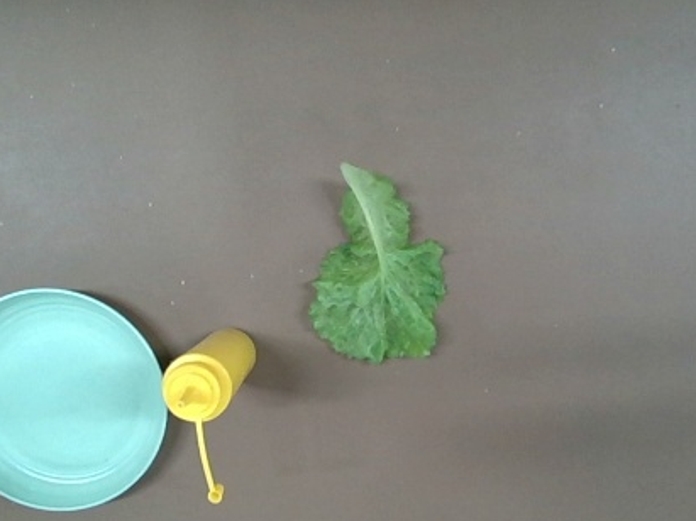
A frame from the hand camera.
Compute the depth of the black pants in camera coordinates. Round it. This photo doesn't show any black pants.
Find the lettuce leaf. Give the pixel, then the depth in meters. (378, 273), 0.55 m
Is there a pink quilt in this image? No.
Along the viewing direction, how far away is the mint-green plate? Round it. 0.57 m.
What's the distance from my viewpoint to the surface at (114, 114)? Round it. 0.56 m.
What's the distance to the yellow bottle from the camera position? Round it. It's 0.42 m away.
